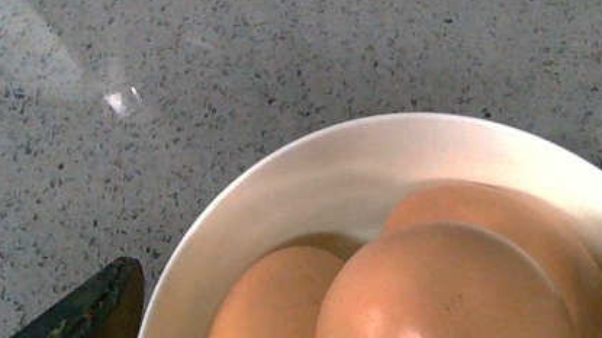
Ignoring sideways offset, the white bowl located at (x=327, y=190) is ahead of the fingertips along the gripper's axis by 4.0cm.
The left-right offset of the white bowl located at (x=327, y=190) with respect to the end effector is 0.7cm left.
